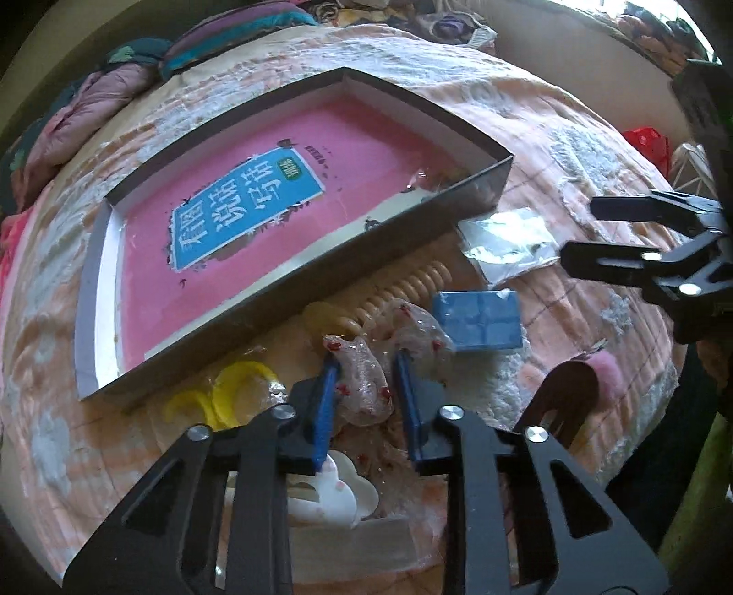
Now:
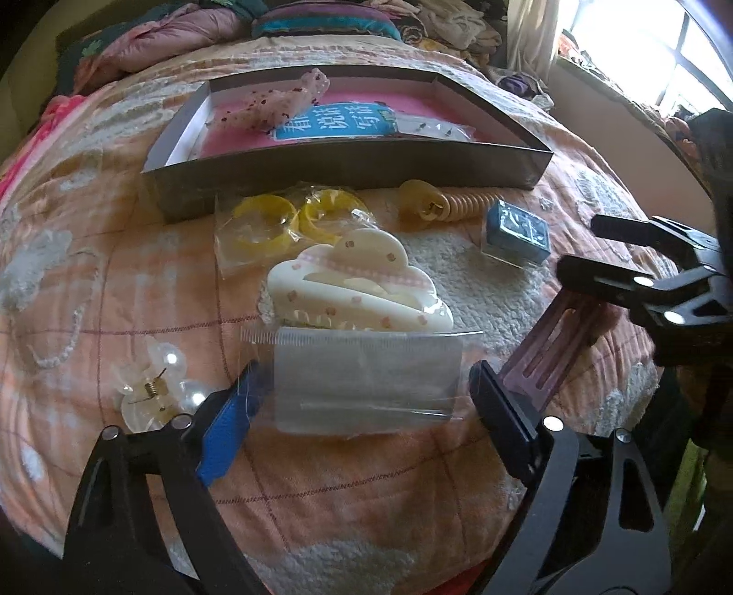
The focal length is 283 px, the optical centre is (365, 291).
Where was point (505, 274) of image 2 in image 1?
[469, 379]
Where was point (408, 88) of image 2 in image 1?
[316, 101]
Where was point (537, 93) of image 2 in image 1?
[475, 27]
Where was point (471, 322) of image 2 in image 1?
hidden
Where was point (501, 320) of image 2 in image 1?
hidden
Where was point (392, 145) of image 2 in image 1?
[272, 291]
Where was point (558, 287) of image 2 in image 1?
[542, 361]
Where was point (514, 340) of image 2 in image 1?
hidden
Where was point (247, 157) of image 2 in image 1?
[141, 371]
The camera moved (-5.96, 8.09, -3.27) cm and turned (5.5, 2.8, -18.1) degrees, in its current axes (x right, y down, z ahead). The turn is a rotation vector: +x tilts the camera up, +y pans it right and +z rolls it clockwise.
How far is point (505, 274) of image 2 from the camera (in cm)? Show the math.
Match in image 1: (469, 379)
Lens distortion: too large to triangulate
Estimated depth: about 16.0 cm
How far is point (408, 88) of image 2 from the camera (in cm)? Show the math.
Match in image 1: (316, 101)
Lens distortion: too large to triangulate
Estimated depth: about 30.0 cm
